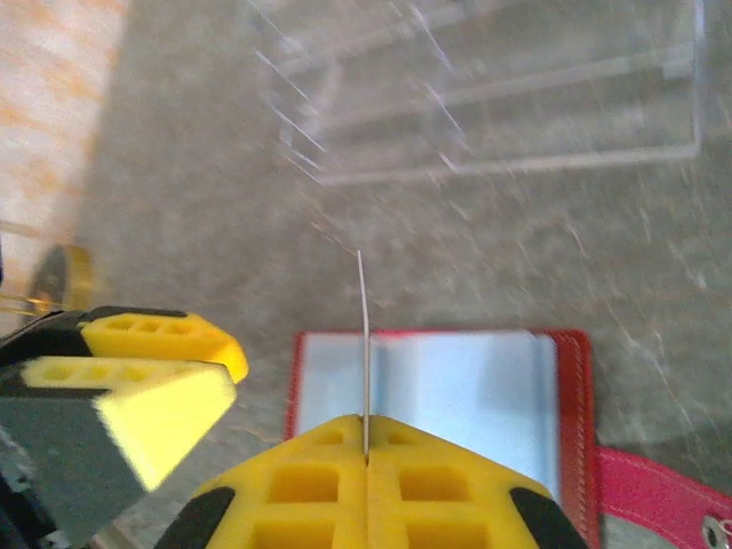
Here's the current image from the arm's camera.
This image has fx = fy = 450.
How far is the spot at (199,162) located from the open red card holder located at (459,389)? 0.309 metres
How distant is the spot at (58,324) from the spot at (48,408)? 0.059 metres
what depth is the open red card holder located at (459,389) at 0.189 metres
